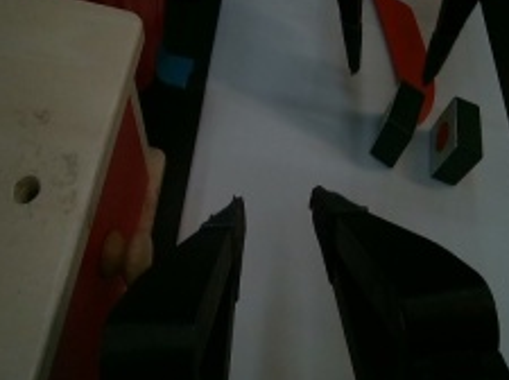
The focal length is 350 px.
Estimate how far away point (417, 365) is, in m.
0.070
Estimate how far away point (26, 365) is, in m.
0.103
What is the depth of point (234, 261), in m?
0.119
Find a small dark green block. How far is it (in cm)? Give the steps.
Location: (401, 121)
Edge pixels: (386, 118), (412, 131)
Apparent size = √((412 − 386)² + (131 − 118)²) = 29 px
Real size ≈ 1.8 cm
Distance from the camera = focal length × real size ÷ apparent size = 350 × 1.8 ÷ 29 = 21.7 cm
